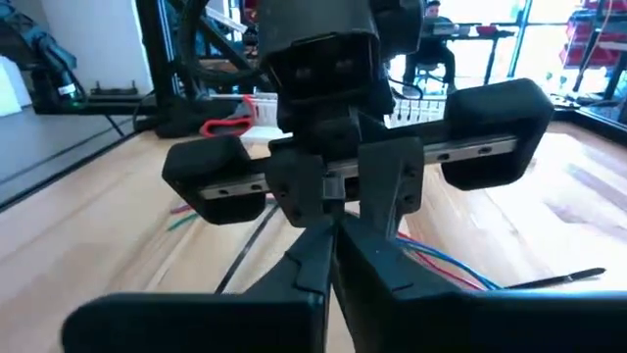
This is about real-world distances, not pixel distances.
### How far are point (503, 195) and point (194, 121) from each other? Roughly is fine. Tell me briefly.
Roughly 0.43 meters.

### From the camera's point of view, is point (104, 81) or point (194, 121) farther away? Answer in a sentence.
Point (104, 81) is further.

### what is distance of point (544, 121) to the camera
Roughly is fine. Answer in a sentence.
I'd estimate 0.15 meters.

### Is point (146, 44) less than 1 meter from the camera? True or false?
True

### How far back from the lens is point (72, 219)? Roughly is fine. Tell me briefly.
Estimated at 0.30 meters.

